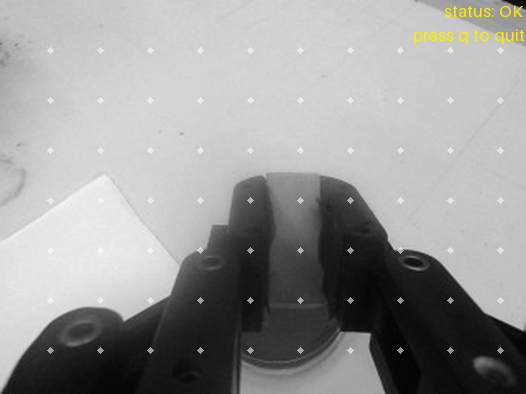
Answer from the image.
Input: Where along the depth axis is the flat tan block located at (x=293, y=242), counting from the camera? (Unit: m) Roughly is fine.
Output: The flat tan block located at (x=293, y=242) appears at a camera distance of 0.10 meters.
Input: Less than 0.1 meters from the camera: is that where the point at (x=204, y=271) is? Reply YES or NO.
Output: YES
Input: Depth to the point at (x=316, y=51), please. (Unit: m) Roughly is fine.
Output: Along the camera's viewing axis, the point at (x=316, y=51) is 0.31 meters out.
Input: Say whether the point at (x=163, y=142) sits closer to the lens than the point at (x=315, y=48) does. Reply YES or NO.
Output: YES
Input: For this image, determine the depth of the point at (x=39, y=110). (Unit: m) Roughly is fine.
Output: The point at (x=39, y=110) has a depth from the camera of 0.27 meters.
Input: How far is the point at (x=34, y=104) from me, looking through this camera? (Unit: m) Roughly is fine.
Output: Seen from the camera, the point at (x=34, y=104) lies at a depth of 0.27 meters.
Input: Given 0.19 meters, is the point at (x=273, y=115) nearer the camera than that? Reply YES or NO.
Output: NO
